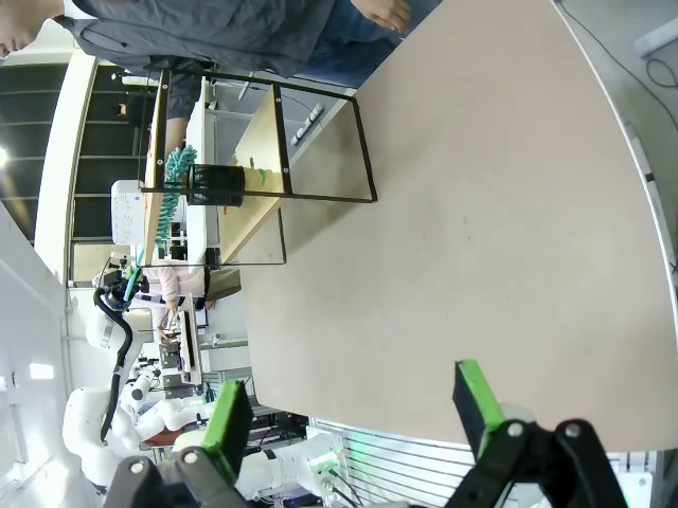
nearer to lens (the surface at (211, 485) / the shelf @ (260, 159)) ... The surface at (211, 485).
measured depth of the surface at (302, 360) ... 875 millimetres.
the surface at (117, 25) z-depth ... 575 millimetres.
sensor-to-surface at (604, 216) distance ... 296 millimetres.
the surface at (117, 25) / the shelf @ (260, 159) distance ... 452 millimetres.
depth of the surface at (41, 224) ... 4819 millimetres.
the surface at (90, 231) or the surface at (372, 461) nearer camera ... The surface at (372, 461).
